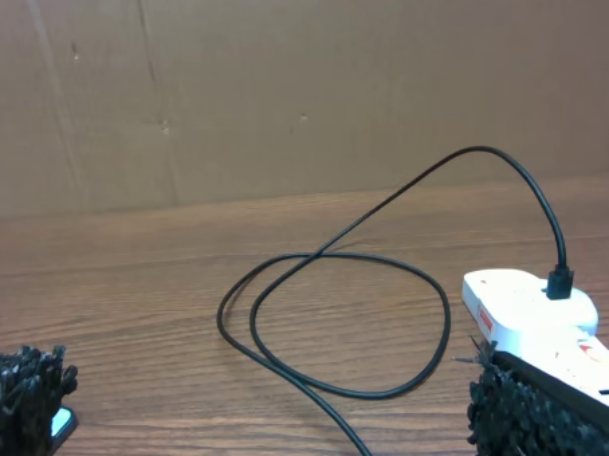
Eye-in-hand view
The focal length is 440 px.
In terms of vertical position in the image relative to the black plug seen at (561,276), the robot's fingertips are further down.
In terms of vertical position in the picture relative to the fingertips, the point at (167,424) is further down.
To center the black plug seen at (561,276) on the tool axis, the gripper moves 18.7cm right and 8.4cm down.
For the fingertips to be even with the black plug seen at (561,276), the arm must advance 16.8cm.
